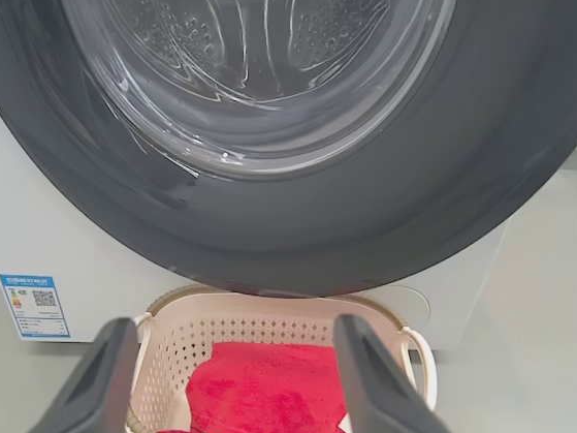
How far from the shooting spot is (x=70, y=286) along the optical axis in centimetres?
58.7

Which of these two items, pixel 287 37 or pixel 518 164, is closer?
pixel 518 164

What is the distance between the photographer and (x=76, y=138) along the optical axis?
466 mm

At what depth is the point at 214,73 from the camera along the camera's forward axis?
502mm

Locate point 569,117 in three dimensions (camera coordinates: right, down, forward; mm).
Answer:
(170, -59, 332)

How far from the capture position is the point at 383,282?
42.3 cm

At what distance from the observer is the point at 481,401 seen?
688 millimetres

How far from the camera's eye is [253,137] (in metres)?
0.501

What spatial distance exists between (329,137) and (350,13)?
109mm

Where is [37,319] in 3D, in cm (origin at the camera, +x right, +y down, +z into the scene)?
(-32.3, 13.2, 61.0)

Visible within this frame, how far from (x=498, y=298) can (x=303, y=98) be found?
0.575 meters

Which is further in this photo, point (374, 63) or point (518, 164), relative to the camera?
point (374, 63)

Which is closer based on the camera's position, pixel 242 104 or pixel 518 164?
pixel 518 164

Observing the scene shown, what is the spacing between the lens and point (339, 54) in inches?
19.33

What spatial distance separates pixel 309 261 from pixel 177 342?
206 mm

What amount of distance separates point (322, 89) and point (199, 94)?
117 millimetres

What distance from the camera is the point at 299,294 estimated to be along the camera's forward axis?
0.456 m

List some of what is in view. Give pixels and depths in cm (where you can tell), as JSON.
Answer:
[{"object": "glass bowl", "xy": [247, 14]}, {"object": "white washing machine", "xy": [19, 230], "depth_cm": 55.2}]
